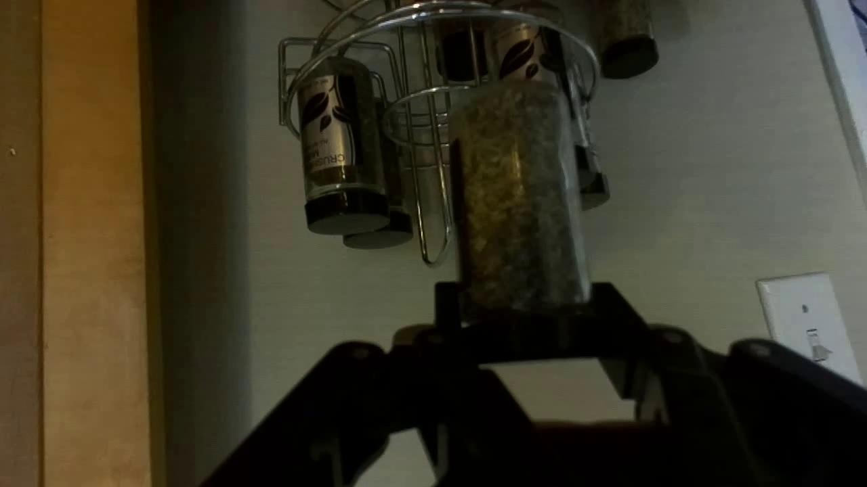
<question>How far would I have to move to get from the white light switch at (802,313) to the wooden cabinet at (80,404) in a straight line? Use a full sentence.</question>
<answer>Between the white light switch at (802,313) and the wooden cabinet at (80,404), the distance is 494 millimetres.</answer>
